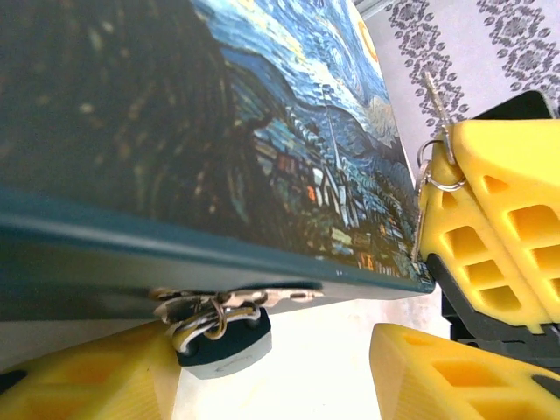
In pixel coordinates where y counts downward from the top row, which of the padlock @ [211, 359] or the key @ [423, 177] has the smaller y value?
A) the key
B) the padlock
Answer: A
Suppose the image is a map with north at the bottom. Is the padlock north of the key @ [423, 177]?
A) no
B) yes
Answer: B
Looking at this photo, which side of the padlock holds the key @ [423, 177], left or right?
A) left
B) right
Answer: B
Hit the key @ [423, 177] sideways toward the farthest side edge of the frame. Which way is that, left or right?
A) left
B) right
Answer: A
